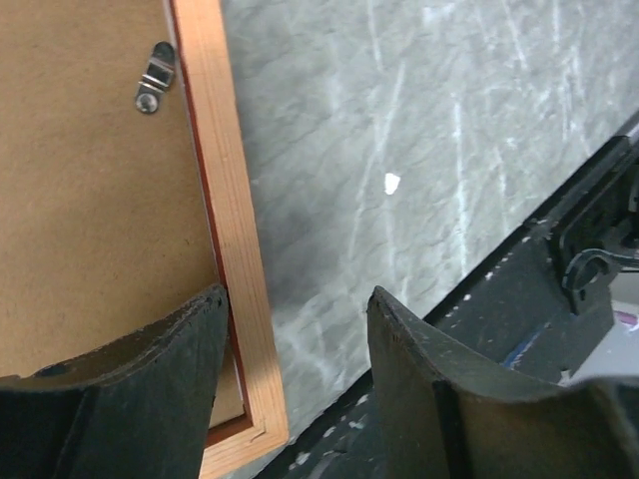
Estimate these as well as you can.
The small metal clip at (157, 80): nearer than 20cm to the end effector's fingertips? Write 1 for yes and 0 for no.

1

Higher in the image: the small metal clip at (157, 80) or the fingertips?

the small metal clip at (157, 80)

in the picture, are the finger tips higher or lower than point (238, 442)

higher

